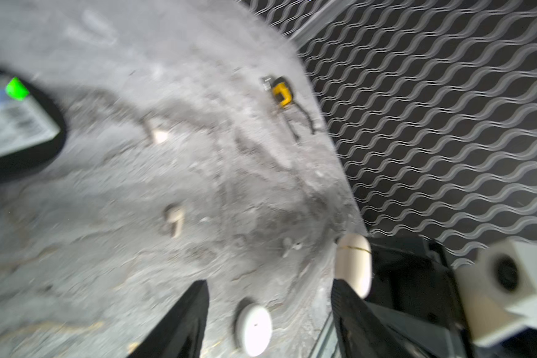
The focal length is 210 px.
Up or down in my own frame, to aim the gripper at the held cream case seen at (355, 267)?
For pointing at the held cream case seen at (355, 267), the required vertical shift in the gripper frame is down.
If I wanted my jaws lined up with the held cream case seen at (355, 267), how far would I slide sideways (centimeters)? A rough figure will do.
For the held cream case seen at (355, 267): 6 centimeters right.
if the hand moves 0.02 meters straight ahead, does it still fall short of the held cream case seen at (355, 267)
yes
